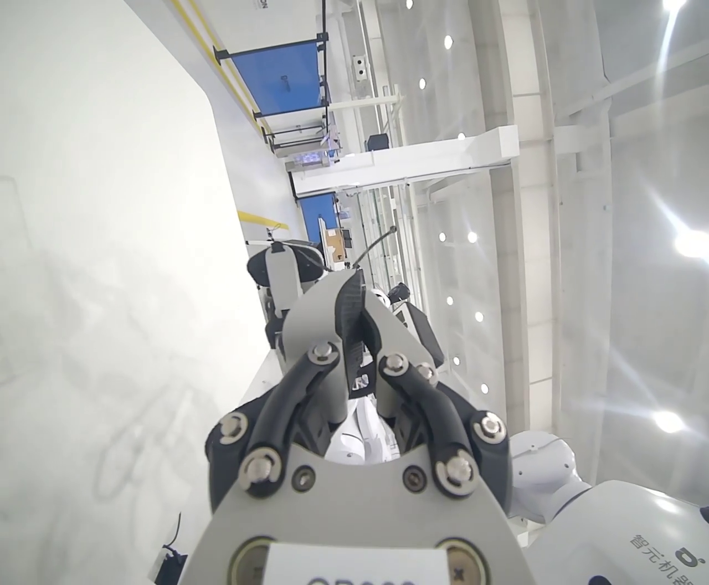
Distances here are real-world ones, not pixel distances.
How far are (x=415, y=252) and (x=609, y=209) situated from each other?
3.47m

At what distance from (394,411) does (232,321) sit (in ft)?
1.46

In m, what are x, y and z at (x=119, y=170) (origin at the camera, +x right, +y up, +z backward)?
(-0.256, 0.129, -0.264)

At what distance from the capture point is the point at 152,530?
0.21 meters

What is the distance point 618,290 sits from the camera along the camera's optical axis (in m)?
3.09

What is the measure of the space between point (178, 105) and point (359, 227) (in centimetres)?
549.4

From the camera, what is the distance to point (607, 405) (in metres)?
3.44

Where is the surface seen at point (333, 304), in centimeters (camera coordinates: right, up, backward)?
(-1.0, -0.5, -10.4)

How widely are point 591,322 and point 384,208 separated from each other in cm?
421.6

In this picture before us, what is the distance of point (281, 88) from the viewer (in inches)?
120.43

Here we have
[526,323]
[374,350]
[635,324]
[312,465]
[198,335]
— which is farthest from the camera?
[526,323]

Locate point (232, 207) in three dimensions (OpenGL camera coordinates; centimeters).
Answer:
(-28.0, 18.6, -57.1)

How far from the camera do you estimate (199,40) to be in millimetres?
2030

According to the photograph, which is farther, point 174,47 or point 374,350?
point 174,47

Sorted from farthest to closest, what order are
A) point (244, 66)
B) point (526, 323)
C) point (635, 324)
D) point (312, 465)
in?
point (526, 323) > point (635, 324) > point (244, 66) > point (312, 465)

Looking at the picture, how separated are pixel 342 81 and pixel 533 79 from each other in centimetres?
312.7

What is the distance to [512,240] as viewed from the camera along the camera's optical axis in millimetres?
4321

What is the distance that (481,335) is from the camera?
5343 millimetres

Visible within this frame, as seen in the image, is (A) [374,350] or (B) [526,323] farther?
(B) [526,323]

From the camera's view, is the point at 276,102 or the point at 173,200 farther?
the point at 276,102

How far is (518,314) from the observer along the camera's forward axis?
4504 mm

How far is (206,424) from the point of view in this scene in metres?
0.32

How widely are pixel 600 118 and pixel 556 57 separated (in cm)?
112.6
